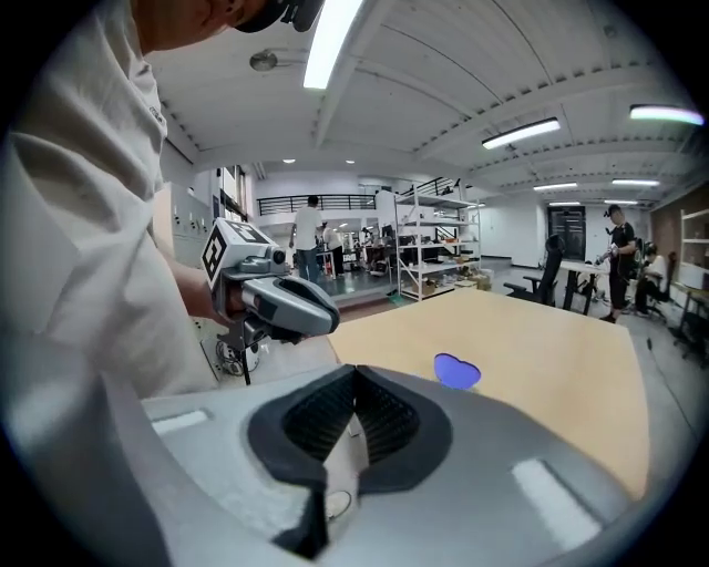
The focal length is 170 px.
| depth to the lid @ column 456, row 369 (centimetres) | 31.9 |
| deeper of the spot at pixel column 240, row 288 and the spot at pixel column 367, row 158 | spot at pixel column 367, row 158 |
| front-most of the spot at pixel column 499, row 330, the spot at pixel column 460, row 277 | spot at pixel column 499, row 330 |
